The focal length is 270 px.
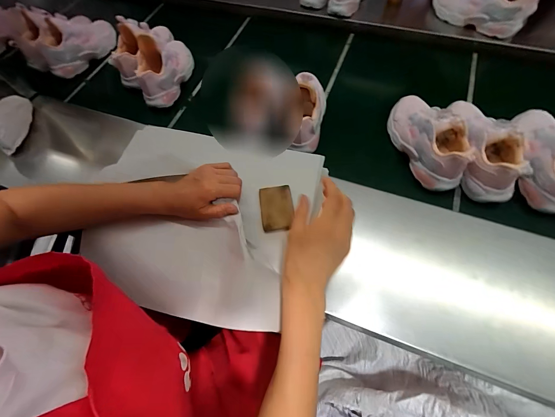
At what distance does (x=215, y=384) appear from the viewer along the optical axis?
1.235 feet

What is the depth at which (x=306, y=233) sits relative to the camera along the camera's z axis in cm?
30.7

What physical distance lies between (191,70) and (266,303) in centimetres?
64.9

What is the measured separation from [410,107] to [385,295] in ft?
3.147

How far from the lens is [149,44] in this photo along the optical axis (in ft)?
2.033

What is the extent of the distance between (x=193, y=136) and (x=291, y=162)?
198 millimetres

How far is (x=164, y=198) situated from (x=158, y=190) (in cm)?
2.0

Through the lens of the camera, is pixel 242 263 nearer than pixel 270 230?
Yes

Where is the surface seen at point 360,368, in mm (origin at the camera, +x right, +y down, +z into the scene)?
(213, 409, 681)

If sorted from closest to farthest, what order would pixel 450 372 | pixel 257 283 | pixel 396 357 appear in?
pixel 257 283
pixel 450 372
pixel 396 357

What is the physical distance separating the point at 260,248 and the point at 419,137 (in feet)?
1.190

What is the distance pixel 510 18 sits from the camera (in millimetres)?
609

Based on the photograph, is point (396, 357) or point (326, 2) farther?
point (326, 2)

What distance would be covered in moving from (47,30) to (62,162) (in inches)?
15.10

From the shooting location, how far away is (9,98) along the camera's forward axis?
608mm

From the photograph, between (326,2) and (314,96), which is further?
(326,2)

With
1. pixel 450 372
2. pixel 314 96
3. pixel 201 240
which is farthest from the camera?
pixel 450 372

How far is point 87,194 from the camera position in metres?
0.390

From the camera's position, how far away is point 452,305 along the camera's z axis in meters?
1.085

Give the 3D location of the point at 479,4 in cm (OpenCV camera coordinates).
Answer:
(47.3, -47.7, 62.4)

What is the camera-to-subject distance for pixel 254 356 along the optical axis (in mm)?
450

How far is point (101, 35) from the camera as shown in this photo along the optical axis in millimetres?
757

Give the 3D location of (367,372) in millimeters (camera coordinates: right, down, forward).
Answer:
(228, 415, 672)
